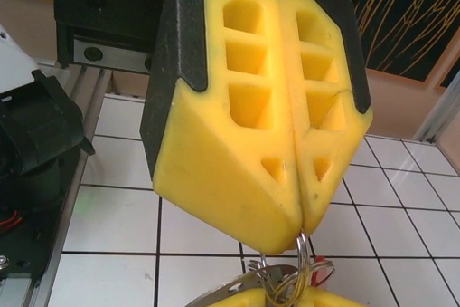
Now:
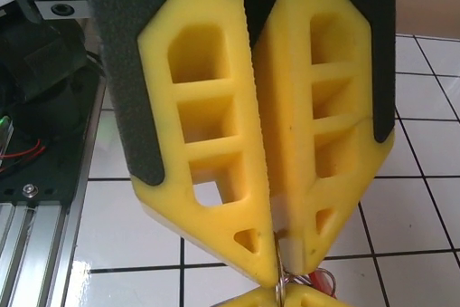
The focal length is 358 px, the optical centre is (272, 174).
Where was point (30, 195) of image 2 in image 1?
[0, 266]
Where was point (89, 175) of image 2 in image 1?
[64, 248]
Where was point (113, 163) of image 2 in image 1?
[88, 236]
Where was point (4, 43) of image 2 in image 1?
[13, 122]
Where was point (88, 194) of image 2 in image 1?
[60, 268]
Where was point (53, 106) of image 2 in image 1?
[40, 179]
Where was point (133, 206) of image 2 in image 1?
[106, 280]
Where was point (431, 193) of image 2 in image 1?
[384, 272]
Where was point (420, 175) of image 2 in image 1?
[373, 255]
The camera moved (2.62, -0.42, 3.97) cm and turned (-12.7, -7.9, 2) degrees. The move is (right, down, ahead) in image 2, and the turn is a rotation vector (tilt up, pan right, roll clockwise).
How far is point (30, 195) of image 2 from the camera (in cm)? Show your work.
In image 1: (0, 266)
Lens distortion: small
Without the rotation = (0, 266) rotated by (12.7, 7.9, -2) degrees = (79, 188)
Disparity in x = 79 - 30 = 49 px
Pixels from centre = 79 - 272 = -193 px
Depth = (focal length * move right - pixels from centre * move ahead) / disparity = (358 * 2.62 - (-193) * 3.97) / 49 = (937.96 - (-766.21)) / 49 = 1704.17 / 49 = 34.8 cm
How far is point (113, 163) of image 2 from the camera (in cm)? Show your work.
In image 1: (88, 236)
Lens distortion: small
Without the rotation = (88, 236) rotated by (12.7, 7.9, -2) degrees = (150, 160)
Disparity in x = 150 - 113 = 37 px
Pixels from centre = 150 - 272 = -122 px
Depth = (focal length * move right - pixels from centre * move ahead) / disparity = (358 * 2.62 - (-122) * 3.97) / 37 = (937.96 - (-484.34)) / 37 = 1422.3 / 37 = 38.4 cm
